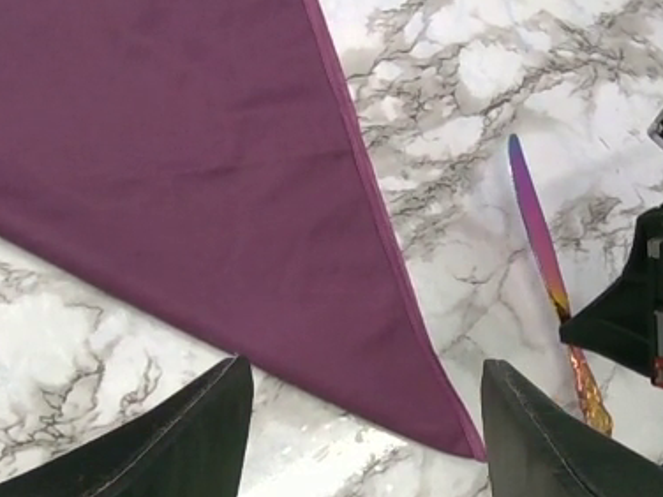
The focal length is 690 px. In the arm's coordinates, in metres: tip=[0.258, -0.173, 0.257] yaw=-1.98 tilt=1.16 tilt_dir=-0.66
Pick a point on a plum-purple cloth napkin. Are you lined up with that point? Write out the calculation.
Plum-purple cloth napkin: at (90, 87)
Going straight down, the gripper lands at: (143, 412)
Error right in the image ≈ -0.041 m
Error up in the image ≈ 0.168 m
Image right, in the arm's axes = (cos(yaw), sin(yaw)) = (cos(-1.98), sin(-1.98)) = (-0.398, -0.917)
Image up, in the arm's axes = (-sin(yaw), cos(yaw)) = (0.917, -0.398)
Move = error right · image right + error up · image up = -0.041 · (-0.398, -0.917) + 0.168 · (0.917, -0.398) = (0.170, -0.029) m
New position = tip + move = (0.258, -0.173) + (0.170, -0.029) = (0.428, -0.202) m
Distance to move = √(0.170² + (-0.029)²) = 0.172 m
Lined up (within 0.02 m)? 0.172 ≥ 0.02, so no
